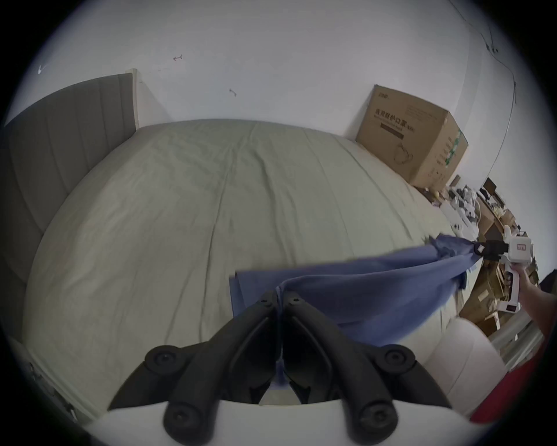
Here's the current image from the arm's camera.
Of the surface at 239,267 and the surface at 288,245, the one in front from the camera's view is the surface at 239,267.
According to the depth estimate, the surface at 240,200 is 31 cm from the camera.
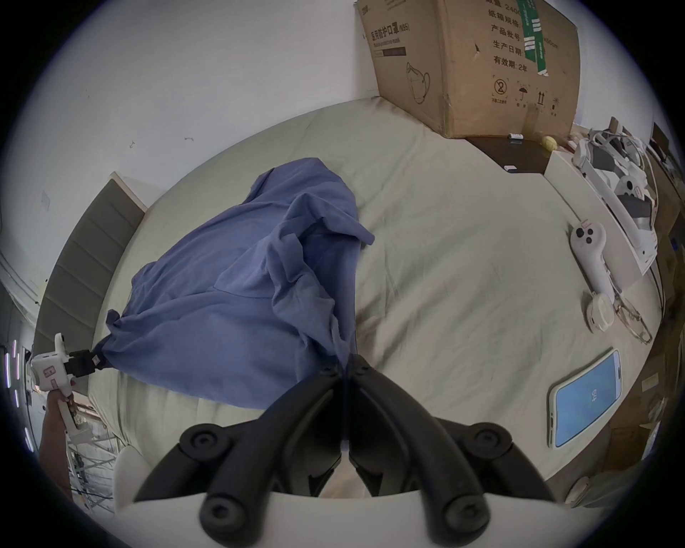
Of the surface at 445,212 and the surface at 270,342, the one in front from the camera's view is the surface at 270,342.
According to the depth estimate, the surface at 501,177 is 26 cm from the camera.
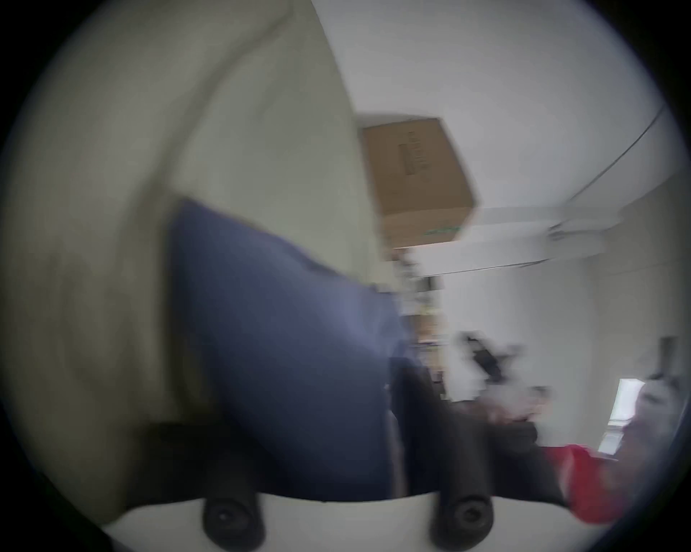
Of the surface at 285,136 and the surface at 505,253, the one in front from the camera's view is the surface at 285,136.
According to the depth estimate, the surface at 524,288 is 258 cm from the camera.
